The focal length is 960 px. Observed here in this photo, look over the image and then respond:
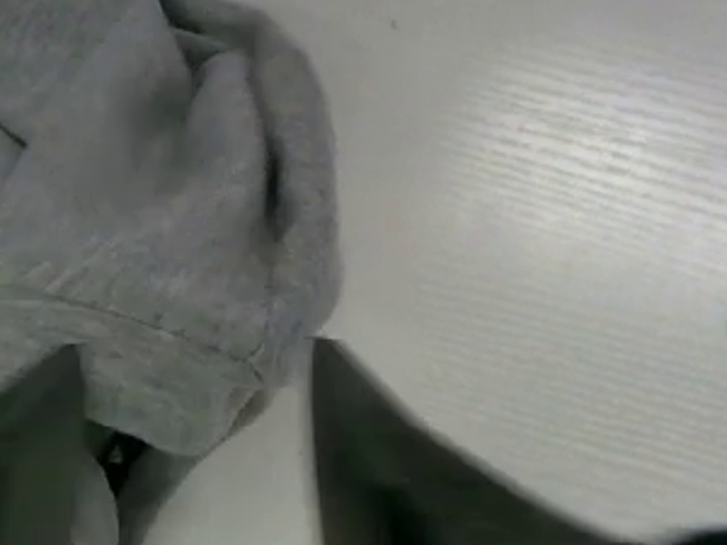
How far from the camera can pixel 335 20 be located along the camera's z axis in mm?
321

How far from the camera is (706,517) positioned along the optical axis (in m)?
0.297

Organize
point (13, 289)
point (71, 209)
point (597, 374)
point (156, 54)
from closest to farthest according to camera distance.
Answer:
1. point (13, 289)
2. point (71, 209)
3. point (156, 54)
4. point (597, 374)

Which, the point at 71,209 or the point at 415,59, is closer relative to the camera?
the point at 71,209

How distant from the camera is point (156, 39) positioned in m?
0.277

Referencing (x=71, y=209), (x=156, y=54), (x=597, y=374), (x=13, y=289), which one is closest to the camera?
(x=13, y=289)

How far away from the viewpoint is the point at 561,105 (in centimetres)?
31.2

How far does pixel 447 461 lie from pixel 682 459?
0.218 m

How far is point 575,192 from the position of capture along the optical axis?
309 millimetres

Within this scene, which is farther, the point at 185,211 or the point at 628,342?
the point at 628,342

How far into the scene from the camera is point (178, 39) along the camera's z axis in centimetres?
30.0

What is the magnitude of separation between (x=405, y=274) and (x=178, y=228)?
0.121 metres

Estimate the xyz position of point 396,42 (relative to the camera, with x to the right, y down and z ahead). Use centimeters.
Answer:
(1.0, -7.6, 31.9)

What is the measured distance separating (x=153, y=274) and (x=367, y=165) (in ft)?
0.458

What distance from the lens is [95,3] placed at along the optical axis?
301 millimetres

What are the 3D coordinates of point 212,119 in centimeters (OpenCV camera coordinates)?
(-4.0, -4.1, 25.1)

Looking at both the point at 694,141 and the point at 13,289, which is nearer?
the point at 13,289

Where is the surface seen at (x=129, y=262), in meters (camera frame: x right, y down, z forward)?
(-0.046, -0.002, 0.186)

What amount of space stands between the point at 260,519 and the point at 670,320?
14.0 centimetres

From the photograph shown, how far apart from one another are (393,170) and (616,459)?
0.111 meters

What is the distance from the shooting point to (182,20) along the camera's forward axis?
0.319 metres

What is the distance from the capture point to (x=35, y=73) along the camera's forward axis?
0.961ft

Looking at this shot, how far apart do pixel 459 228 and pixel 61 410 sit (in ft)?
0.685
